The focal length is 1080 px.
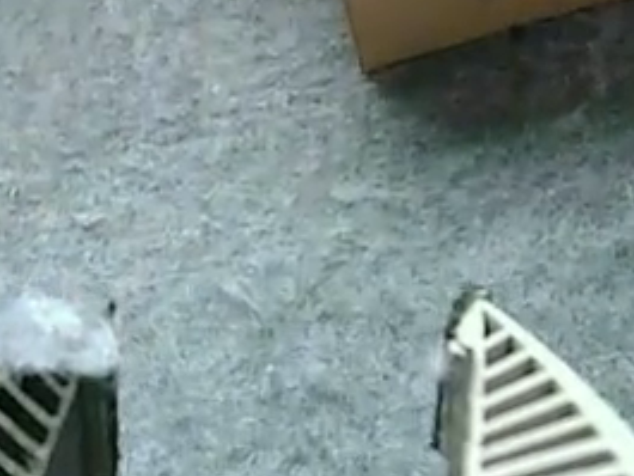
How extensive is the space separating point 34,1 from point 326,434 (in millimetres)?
163

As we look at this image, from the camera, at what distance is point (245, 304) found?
0.934ft

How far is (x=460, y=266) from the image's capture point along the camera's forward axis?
10.98 inches

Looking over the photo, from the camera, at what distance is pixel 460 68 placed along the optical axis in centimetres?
29.6

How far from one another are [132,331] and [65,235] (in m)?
0.036

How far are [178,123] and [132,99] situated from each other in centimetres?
1.7

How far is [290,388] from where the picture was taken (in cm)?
27.6

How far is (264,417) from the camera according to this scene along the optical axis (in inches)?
10.82

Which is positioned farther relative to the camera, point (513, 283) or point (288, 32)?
point (288, 32)

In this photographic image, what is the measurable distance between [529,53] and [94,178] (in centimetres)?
12.4

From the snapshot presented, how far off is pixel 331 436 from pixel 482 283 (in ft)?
0.174

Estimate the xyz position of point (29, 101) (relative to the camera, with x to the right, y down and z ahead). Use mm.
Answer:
(-86, -41, 317)

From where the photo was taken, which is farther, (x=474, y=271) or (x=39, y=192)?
(x=39, y=192)

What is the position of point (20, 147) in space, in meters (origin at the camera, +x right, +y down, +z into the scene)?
(-0.088, -0.027, 0.312)

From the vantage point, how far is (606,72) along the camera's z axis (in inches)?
11.37

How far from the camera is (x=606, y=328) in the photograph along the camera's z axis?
26.9 centimetres

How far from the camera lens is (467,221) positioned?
282mm

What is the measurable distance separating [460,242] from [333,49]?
67 millimetres

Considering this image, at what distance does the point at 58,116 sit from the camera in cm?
31.4

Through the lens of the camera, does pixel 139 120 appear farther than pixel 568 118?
Yes

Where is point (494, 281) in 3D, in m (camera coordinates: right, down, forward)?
(0.043, 0.010, 0.276)
